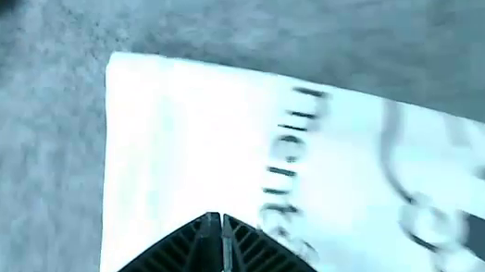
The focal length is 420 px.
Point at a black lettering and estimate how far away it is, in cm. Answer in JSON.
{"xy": [292, 142], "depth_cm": 14.7}
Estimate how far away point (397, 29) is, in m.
0.145
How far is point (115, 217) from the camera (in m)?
0.162
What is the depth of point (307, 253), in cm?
14.5
